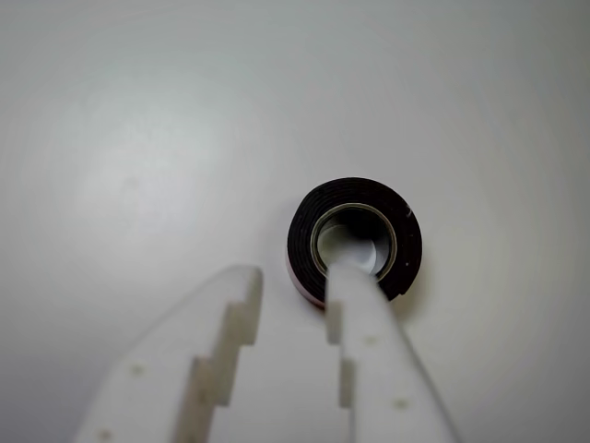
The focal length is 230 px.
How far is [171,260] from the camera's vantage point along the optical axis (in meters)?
0.191

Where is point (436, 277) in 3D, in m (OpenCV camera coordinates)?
(0.121, 0.046, 0.186)

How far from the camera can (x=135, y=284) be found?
18.9cm

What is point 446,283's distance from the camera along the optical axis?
7.26 inches

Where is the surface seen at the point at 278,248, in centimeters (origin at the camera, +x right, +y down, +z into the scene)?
(-0.8, 2.3, 19.1)

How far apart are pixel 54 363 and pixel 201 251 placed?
151 mm

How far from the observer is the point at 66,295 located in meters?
0.189

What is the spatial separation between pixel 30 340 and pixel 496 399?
0.381 meters

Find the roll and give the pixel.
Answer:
(407, 243)

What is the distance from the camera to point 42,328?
187 mm

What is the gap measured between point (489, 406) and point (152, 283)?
284mm

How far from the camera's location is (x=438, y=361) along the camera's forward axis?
0.177 meters

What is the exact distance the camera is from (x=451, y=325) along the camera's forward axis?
18.0 centimetres

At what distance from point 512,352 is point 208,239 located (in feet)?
0.856

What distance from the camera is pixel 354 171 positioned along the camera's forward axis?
0.197 meters
